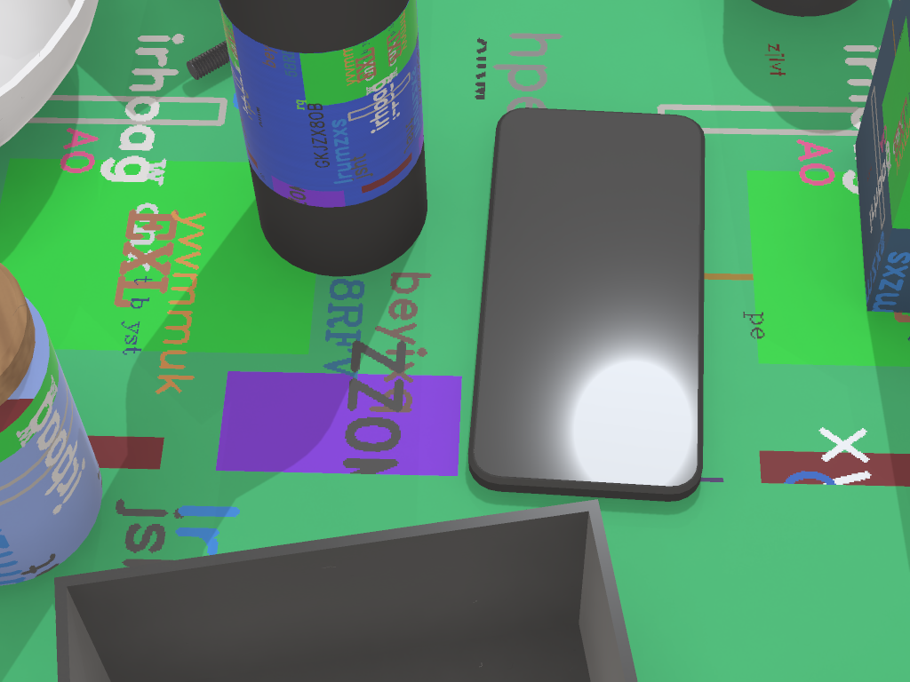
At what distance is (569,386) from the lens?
1.960 feet

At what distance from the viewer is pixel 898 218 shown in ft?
1.888

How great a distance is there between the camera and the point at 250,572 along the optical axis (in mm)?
496

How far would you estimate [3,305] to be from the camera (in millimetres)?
499

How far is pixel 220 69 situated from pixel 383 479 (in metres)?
0.187

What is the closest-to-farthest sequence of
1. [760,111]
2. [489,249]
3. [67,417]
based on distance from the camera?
[67,417] → [489,249] → [760,111]

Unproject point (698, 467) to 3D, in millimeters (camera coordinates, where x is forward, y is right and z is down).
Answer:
(581, 78, 40)

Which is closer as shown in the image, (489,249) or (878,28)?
(489,249)

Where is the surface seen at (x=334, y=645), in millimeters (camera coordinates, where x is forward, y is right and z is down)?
(544, -36, 91)

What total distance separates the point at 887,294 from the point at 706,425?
77mm

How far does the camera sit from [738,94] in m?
0.674

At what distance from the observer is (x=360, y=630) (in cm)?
53.8

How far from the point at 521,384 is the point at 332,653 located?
0.111 meters

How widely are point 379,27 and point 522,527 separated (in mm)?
154

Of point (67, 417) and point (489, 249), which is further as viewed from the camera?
point (489, 249)

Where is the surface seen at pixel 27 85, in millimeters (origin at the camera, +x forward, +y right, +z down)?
(602, -141, -84)

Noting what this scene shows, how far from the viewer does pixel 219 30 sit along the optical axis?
2.284 feet

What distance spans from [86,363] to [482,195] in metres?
0.151

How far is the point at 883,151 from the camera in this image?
0.601m

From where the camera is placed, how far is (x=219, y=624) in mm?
520

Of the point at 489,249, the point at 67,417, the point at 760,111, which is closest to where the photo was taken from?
the point at 67,417

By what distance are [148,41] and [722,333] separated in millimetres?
247
